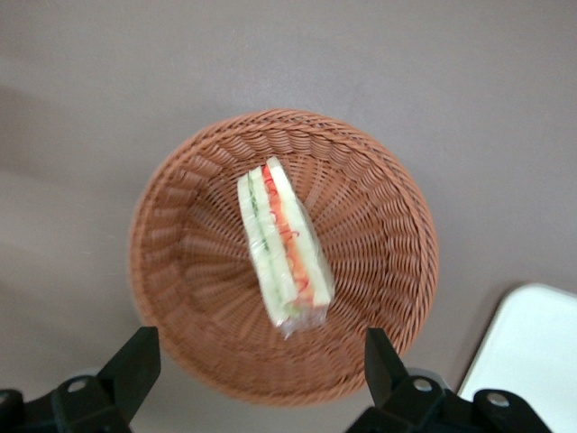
what's the forward distance to the basket at 193,277 from the fingertips along the gripper's axis
Measure in centimetres. Digits only.
Answer:
21.0
Sideways move to line up with the basket at 193,277, please. Measure in centimetres.
Answer:
9.2 left
